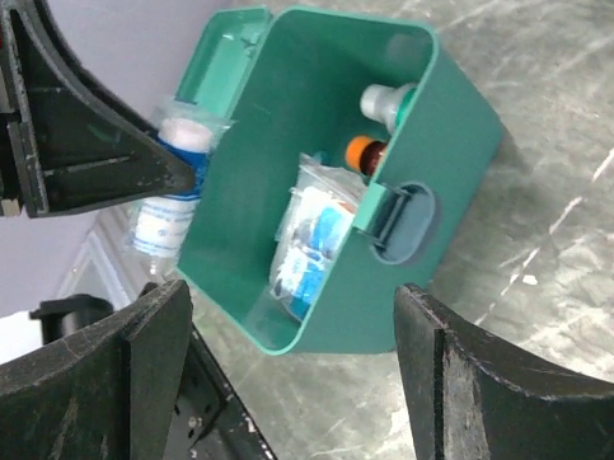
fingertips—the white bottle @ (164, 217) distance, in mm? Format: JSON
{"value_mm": 171}

